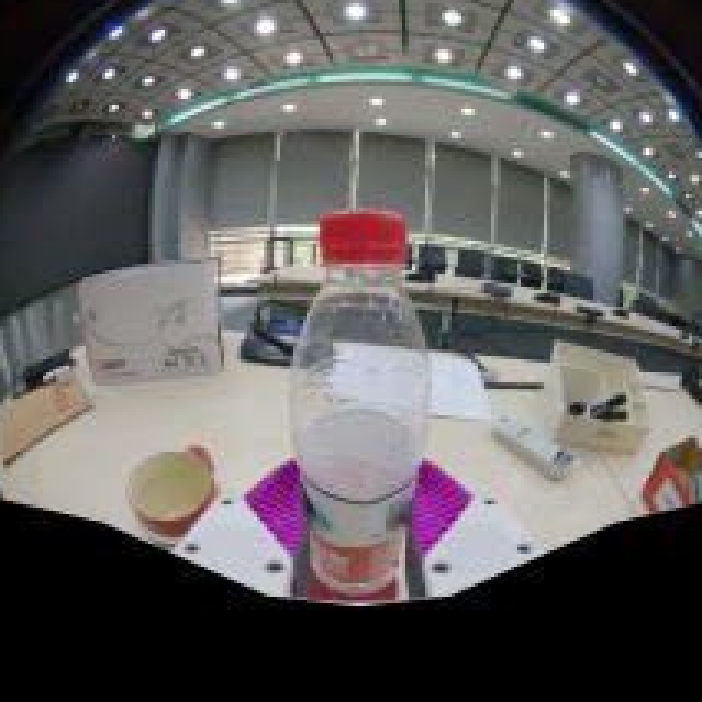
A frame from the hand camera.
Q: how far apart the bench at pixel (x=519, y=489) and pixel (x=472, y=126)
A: 4.70 m
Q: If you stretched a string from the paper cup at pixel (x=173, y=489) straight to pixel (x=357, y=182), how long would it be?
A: 5.10 m
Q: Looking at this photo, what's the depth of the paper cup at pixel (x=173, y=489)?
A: 0.19 m
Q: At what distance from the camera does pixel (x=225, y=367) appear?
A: 0.56 m
